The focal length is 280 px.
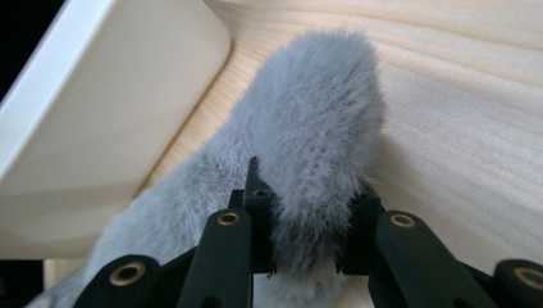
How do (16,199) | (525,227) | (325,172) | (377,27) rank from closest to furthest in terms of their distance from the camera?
(325,172), (525,227), (377,27), (16,199)

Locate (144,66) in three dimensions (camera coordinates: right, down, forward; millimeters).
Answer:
(-91, -63, 198)

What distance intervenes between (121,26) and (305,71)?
0.155 metres

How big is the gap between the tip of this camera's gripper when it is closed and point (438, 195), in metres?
0.061

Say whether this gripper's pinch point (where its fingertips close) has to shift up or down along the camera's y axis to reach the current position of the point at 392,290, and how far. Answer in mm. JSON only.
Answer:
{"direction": "down", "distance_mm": 21}

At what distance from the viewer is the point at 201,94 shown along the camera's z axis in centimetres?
24.4

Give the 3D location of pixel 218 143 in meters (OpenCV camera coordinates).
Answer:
(-0.021, -0.004, 0.111)

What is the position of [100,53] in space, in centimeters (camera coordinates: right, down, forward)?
(-10.9, -6.4, 17.6)

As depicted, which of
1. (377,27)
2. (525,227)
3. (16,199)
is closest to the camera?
(525,227)

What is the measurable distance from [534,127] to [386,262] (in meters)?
0.093

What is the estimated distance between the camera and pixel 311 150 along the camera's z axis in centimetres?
7.5

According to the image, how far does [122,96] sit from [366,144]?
7.21 inches

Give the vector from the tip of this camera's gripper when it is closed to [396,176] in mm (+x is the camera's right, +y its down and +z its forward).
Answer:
(48, 4, 15)

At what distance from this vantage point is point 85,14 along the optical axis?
312 mm

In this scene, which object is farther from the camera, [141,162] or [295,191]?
[141,162]

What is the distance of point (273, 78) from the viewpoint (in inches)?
3.37

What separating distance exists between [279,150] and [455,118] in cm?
9.0

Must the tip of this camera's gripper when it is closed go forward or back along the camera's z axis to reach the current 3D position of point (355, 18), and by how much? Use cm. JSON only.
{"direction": "forward", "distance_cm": 6.5}

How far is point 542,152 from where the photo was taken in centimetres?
10.0

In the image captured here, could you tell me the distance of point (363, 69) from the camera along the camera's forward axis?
0.078 m

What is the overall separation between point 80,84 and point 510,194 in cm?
23.0

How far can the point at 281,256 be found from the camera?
3.10 inches

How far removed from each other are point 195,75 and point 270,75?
0.529 feet

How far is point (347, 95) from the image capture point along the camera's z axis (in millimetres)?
76

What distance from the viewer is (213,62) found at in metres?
0.235

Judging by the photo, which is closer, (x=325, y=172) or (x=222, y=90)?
(x=325, y=172)

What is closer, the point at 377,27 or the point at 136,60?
the point at 377,27
